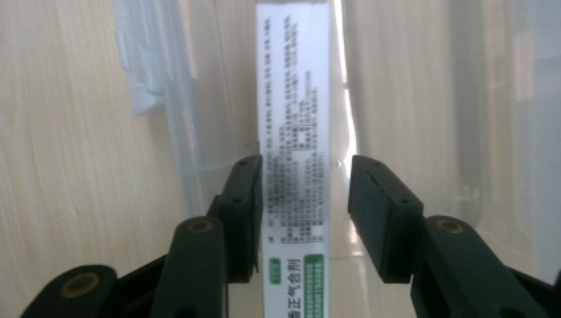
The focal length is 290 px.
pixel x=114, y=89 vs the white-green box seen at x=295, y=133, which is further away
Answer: Pixel x=114, y=89 lies farther out.
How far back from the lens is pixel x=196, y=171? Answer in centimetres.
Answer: About 20.8 cm.
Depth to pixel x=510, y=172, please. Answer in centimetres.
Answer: Estimated at 20.9 cm.
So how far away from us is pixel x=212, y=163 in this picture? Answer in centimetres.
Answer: Approximately 20.8 cm.
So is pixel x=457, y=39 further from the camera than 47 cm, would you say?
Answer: no
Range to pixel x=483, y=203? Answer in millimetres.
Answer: The camera is 212 mm from pixel x=483, y=203.
